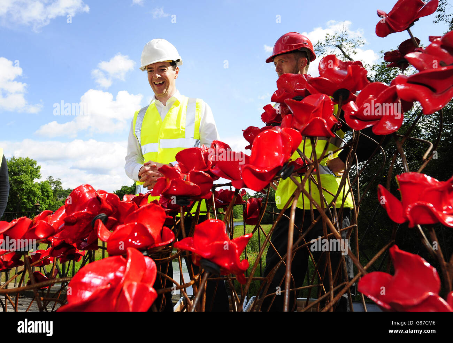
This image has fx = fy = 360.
distance from camera to the white hard hat seen at <159, 53>? 2.52 m
I'd like to know the width of the man in red hard hat seen at <299, 61>. 0.42 m
For this image, determine the depth of the man in red hard hat seen at <299, 61>. 2.10 m
